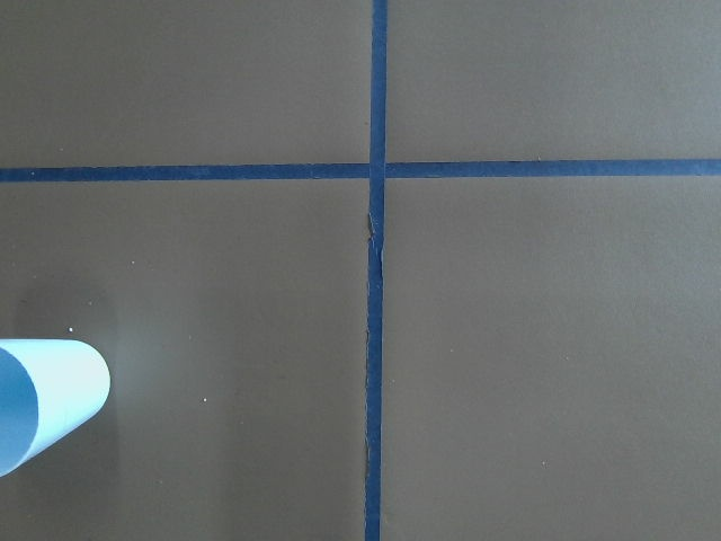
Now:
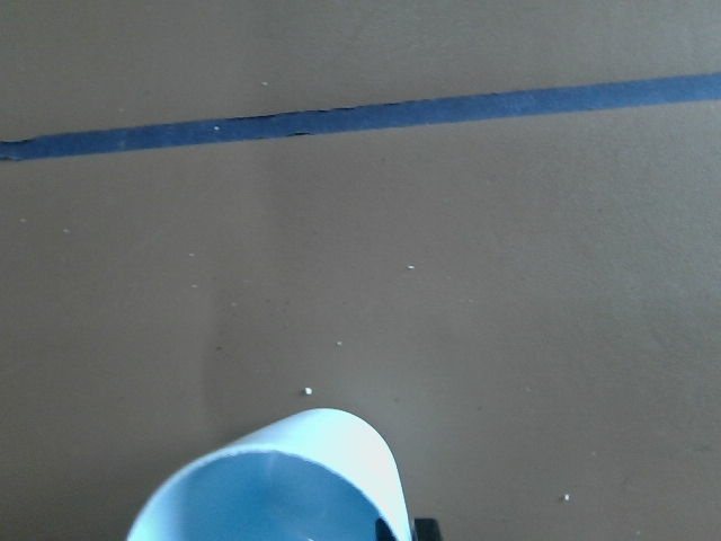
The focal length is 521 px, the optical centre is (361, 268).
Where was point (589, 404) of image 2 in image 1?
[223, 348]
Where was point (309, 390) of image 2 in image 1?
[71, 329]
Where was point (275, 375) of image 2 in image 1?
[54, 319]
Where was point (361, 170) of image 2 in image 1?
[110, 204]
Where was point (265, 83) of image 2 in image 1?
[61, 149]
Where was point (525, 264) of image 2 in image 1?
[195, 266]
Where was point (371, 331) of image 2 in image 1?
[108, 298]
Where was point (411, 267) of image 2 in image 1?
[133, 263]
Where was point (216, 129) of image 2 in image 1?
[32, 173]
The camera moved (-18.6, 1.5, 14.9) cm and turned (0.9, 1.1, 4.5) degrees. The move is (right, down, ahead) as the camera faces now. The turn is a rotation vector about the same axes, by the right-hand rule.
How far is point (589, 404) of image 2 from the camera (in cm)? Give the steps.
Same point in image 1: (223, 348)
Lens distortion: small
Without the rotation = (223, 348) rotated by (-0.9, -1.1, -4.5) degrees = (219, 368)
Parallax in x = 219 − 589 = -370 px
Pixels from centre = 219 − 361 = -142 px
Depth = (focal length × move right − pixels from centre × move ahead) / parallax = (521 × (-18.6) − (-142) × 14.9) / (-370) = (-9690.6 − (-2115.8)) / (-370) = -7574.8 / (-370) = 20.5 cm
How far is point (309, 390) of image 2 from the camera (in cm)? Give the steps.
Same point in image 1: (71, 329)
Lens distortion: small
Without the rotation = (71, 329) rotated by (-0.9, -1.1, -4.5) degrees = (63, 361)
Parallax in x = 63 − 309 = -246 px
Pixels from centre = 63 − 361 = -298 px
Depth = (focal length × move right − pixels from centre × move ahead) / parallax = (521 × (-18.6) − (-298) × 14.9) / (-246) = (-9690.6 − (-4440.2)) / (-246) = -5250.4 / (-246) = 21.3 cm
